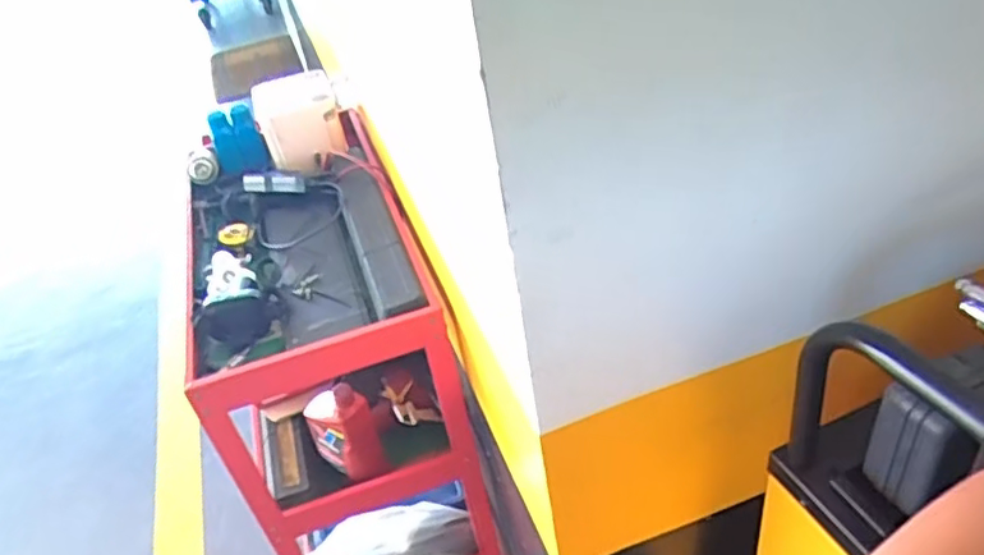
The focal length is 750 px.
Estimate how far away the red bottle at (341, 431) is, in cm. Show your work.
Opposite edges: (349, 384), (349, 478)
Physical size ~ 14.7 cm
Size in the image = 478 - 384 = 94 px
Distance from the camera = focal length * physical size / size in the image = 750 * 14.7 / 94 = 117.3 cm
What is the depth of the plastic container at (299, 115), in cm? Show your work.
Opposite edges: (287, 75), (313, 173)
Physical size ~ 19.0 cm
Size in the image = sqrt((313 - 287)**2 + (173 - 75)**2) = 101 px
Distance from the camera = focal length * physical size / size in the image = 750 * 19.0 / 101 = 141.1 cm
